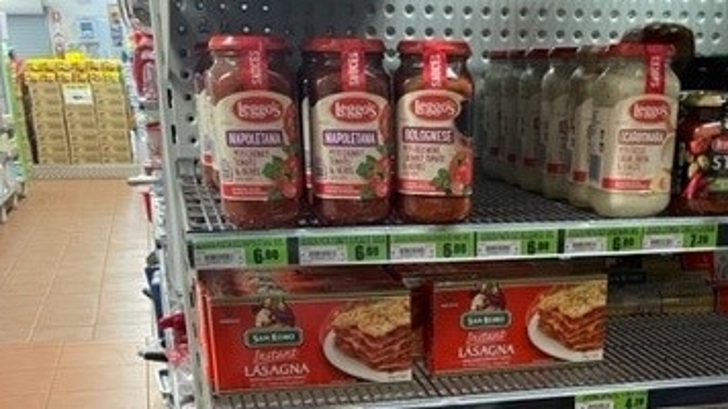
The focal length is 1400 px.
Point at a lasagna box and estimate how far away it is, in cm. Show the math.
Pixel: (303, 330)
Opposite edges: (203, 330), (410, 330)
Span in pixels = 410 - 203 = 207 px
Physical span ≈ 19.3 cm
Distance from the camera = focal length × physical span / span in pixels = 1400 × 19.3 / 207 = 130.5 cm
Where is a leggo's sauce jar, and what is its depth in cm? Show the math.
Pixel: (256, 131)
Opposite edges: (246, 35), (264, 225)
Span in pixels = √((264 - 246)² + (225 - 35)²) = 191 px
Physical span ≈ 16.0 cm
Distance from the camera = focal length × physical span / span in pixels = 1400 × 16.0 / 191 = 117.3 cm
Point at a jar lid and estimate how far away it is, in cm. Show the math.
Pixel: (342, 46)
Opposite edges: (303, 43), (383, 46)
Span in pixels = √((383 - 303)² + (46 - 43)²) = 80 px
Physical span ≈ 6.7 cm
Distance from the camera = focal length × physical span / span in pixels = 1400 × 6.7 / 80 = 117.2 cm
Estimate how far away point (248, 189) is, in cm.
118.2
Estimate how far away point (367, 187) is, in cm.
120.5
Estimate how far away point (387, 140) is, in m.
1.209
